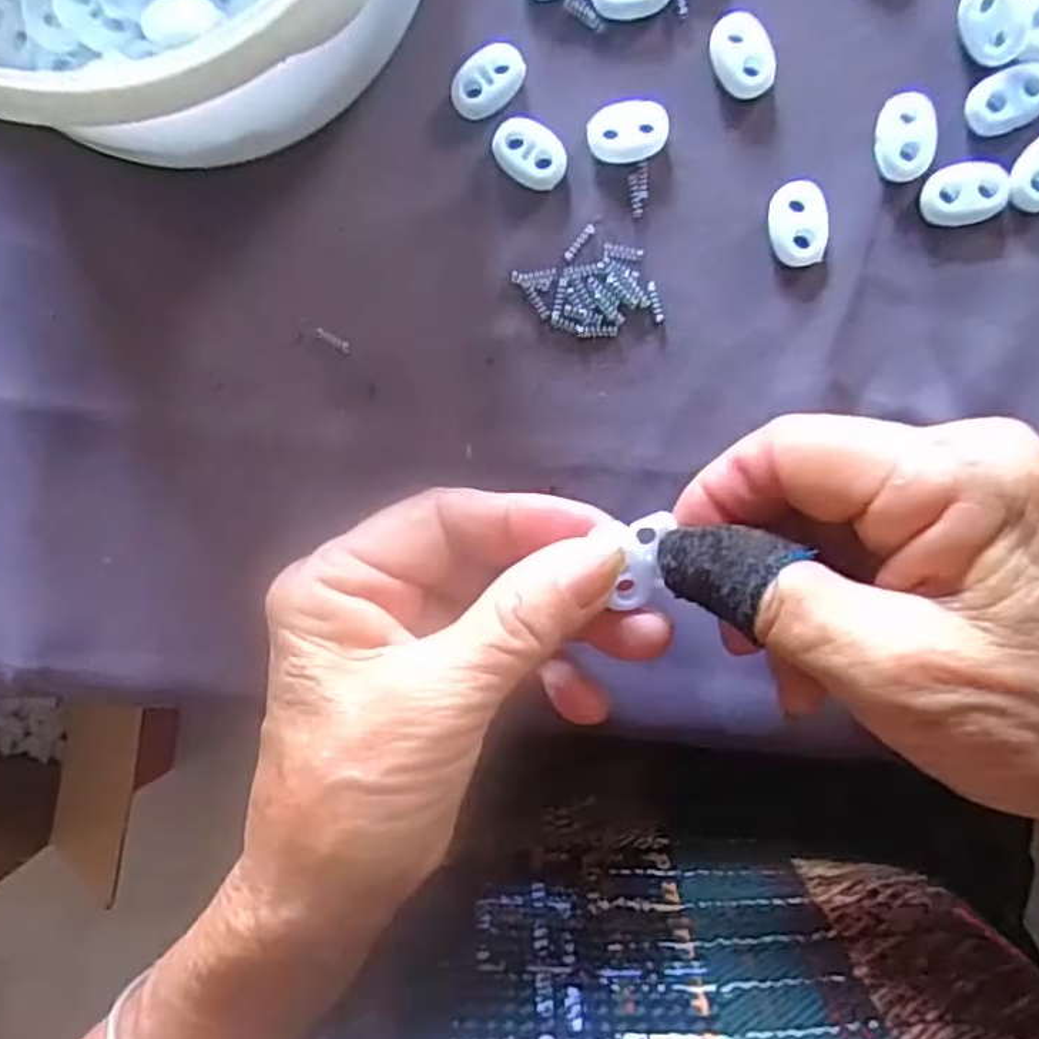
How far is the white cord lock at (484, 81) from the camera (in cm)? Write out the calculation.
Endpoints: (519, 50), (457, 112)
Actual size ≈ 2.5 cm
Apparent size = sqrt((519 - 457)^2 + (112 - 50)^2) = 88 px
Focal length ≈ 820 px
Depth = focal length * actual size / apparent size = 820 * 2.5 / 88 = 23.3 cm
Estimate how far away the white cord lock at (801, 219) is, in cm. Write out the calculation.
Endpoints: (799, 179), (798, 269)
Actual size ≈ 2.5 cm
Apparent size = sqrt((799 - 798)^2 + (269 - 179)^2) = 90 px
Depth = focal length * actual size / apparent size = 820 * 2.5 / 90 = 22.8 cm
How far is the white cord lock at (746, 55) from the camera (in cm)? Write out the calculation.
Endpoints: (742, 11), (742, 101)
Actual size ≈ 2.5 cm
Apparent size = 101 - 11 = 90 px
Depth = focal length * actual size / apparent size = 820 * 2.5 / 90 = 22.8 cm
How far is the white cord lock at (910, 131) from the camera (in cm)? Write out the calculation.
Endpoints: (906, 92), (906, 183)
Actual size ≈ 2.5 cm
Apparent size = 183 - 92 = 91 px
Depth = focal length * actual size / apparent size = 820 * 2.5 / 91 = 22.5 cm
